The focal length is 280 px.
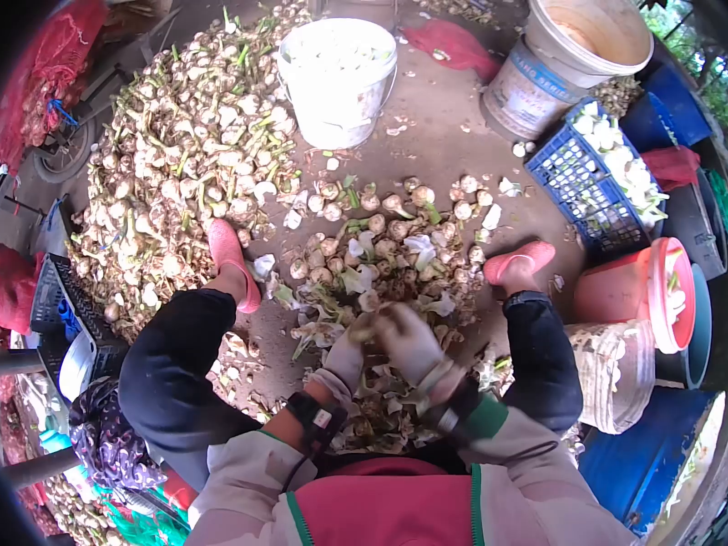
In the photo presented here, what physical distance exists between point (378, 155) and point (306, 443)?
0.715 metres

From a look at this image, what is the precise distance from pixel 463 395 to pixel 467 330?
1.159ft

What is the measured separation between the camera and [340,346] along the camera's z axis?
384 mm

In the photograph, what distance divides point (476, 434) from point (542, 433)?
3.66 inches

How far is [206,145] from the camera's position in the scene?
612 mm

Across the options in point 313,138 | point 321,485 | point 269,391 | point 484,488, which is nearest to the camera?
point 484,488

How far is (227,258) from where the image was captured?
0.583 metres

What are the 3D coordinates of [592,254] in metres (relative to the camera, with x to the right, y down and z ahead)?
(0.779, -0.072, 0.726)

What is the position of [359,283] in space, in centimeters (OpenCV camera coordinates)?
(-1.0, 2.2, 61.1)

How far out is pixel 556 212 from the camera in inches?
29.83

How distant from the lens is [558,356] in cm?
40.5

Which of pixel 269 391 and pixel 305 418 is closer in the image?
pixel 305 418

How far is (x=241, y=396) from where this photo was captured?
598mm

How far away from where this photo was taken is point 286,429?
32.1cm

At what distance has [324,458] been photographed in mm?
335

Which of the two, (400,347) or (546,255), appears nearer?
(400,347)

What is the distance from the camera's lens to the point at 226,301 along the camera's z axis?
1.554 feet

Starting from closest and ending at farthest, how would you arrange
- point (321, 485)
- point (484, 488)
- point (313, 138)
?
1. point (484, 488)
2. point (321, 485)
3. point (313, 138)

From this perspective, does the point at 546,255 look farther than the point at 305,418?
Yes

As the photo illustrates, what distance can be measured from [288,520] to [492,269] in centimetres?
67.0

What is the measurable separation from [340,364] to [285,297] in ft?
1.063

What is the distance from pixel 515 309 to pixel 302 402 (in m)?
0.469

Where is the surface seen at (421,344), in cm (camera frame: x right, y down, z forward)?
(8.1, 10.2, 38.6)
